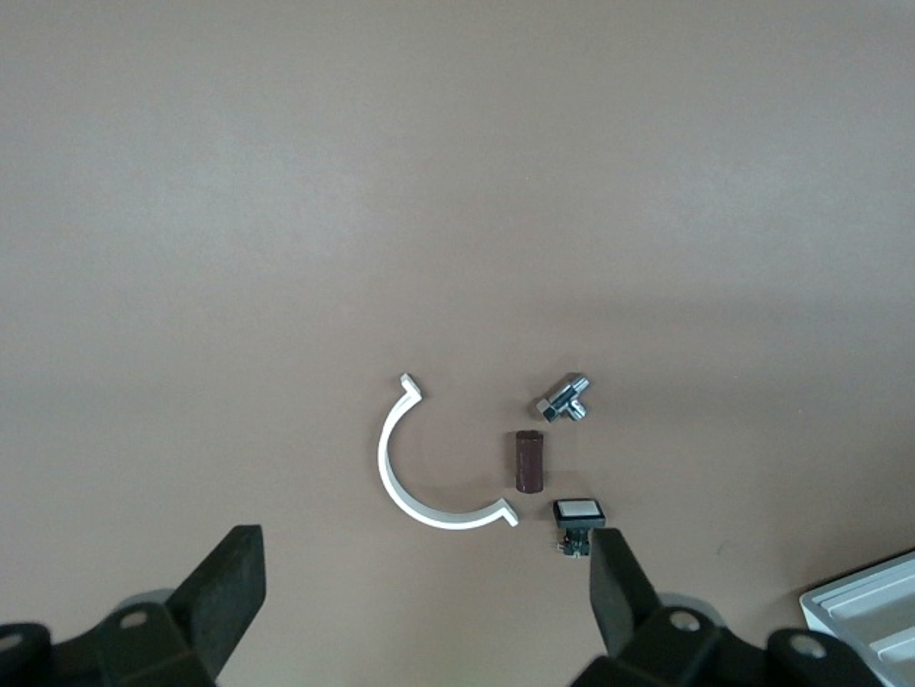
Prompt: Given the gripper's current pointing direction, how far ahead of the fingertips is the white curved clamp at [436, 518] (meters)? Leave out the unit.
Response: 0.419

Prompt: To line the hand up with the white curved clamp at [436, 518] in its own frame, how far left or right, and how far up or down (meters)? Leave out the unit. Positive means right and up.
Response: [-0.018, -0.157]

